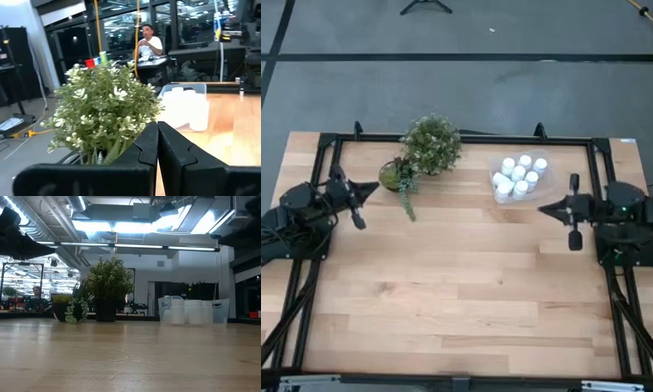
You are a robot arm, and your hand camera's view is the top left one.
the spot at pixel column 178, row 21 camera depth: 109 centimetres
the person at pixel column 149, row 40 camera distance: 313 centimetres
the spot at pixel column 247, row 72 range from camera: 64 centimetres
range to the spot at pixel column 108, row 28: 382 centimetres
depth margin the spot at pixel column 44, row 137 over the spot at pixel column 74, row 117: 224 centimetres
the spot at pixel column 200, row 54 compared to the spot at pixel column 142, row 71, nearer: The spot at pixel column 200, row 54
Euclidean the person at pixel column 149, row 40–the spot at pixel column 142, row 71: 110 centimetres
